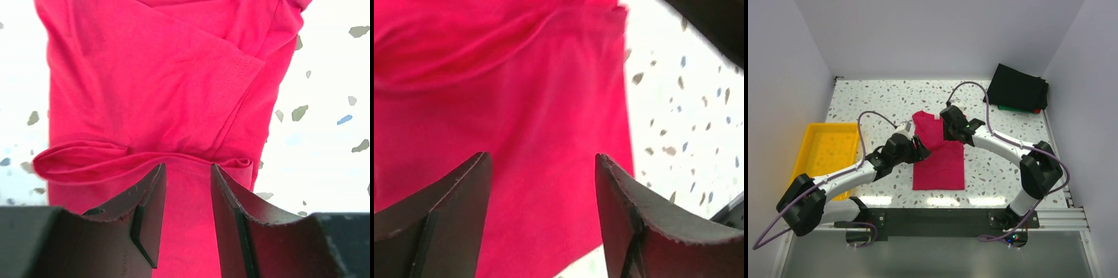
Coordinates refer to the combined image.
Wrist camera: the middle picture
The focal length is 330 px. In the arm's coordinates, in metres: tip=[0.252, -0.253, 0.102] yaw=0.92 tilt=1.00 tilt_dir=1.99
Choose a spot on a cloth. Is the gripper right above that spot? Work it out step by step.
Cloth: pixel (479, 95)
Going straight down, the gripper lands at: (469, 141)
Error right in the picture ≈ 0.005 m
Error up in the picture ≈ 0.030 m
Picture right, in the arm's axes = (cos(yaw), sin(yaw)) = (cos(0.92), sin(0.92)) = (0.606, 0.796)
Picture up, in the arm's axes = (-sin(yaw), cos(yaw)) = (-0.796, 0.606)
Move = error right × picture right + error up × picture up = 0.005 × (0.606, 0.796) + 0.030 × (-0.796, 0.606) = (-0.021, 0.022) m
Target = tip + move = (0.252, -0.253) + (-0.021, 0.022) = (0.231, -0.231) m
Distance to move = √((-0.021)² + 0.022²) = 0.030 m
Lined up (within 0.02 m)? 0.030 ≥ 0.02, so no
